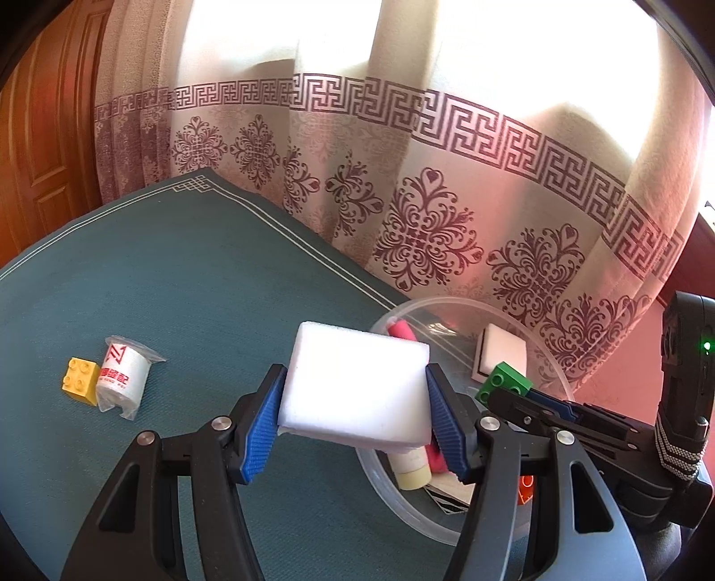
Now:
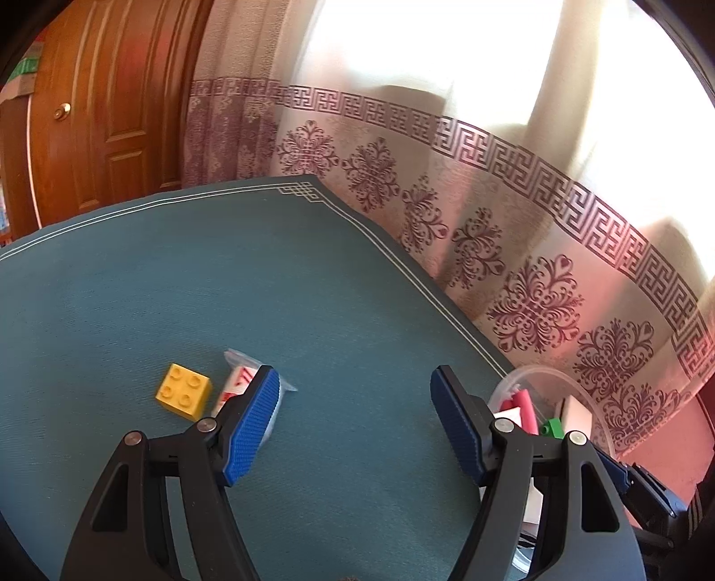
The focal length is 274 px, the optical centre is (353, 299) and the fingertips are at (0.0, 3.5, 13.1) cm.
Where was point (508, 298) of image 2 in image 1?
[386, 231]
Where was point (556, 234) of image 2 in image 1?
[414, 148]
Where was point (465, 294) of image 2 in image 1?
[351, 241]
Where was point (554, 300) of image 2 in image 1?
[436, 220]
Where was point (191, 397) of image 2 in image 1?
[83, 381]
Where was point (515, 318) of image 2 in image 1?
[401, 251]
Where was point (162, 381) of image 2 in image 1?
[65, 374]
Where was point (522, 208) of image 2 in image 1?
[381, 137]
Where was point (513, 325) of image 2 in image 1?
[402, 259]
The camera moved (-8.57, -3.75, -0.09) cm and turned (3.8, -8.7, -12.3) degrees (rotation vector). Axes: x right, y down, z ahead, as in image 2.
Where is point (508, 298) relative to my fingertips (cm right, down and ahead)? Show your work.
Match in image 1: (386, 231)
Lens distortion: too large to triangulate
Depth by eye ≈ 27.3 cm
Right of the camera ≈ 17.4 cm
Down from the camera ≈ -0.1 cm
Offset = (right, down, depth) - fingertips = (17.4, -0.1, 27.3) - (0.0, 3.5, 13.1) = (17.4, -3.6, 14.2) cm
Is that point where the fingertips would close? no
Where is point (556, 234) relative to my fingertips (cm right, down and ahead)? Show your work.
Match in image 1: (414, 148)
Lens distortion: too large to triangulate
Depth by eye ≈ 20.3 cm
Right of the camera ≈ 19.3 cm
Down from the camera ≈ -6.1 cm
Offset = (right, down, depth) - fingertips = (19.3, -6.1, 20.3) - (0.0, 3.5, 13.1) = (19.3, -9.6, 7.2) cm
Is that point where the fingertips would close? no
